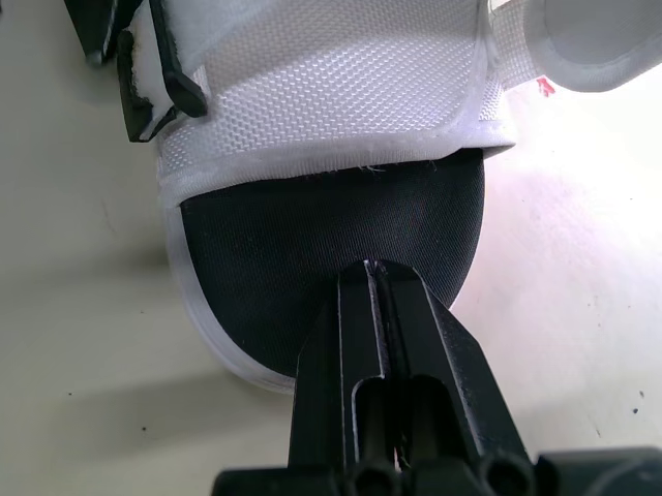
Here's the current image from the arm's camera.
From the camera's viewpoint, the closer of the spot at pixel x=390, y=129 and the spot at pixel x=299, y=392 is the spot at pixel x=299, y=392.
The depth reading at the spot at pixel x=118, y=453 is 3.6 inches.
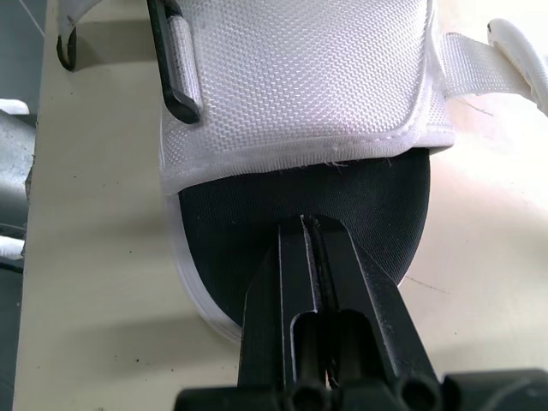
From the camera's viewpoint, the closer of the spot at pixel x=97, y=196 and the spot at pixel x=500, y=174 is the spot at pixel x=97, y=196.
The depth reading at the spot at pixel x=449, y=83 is 4.6 inches.
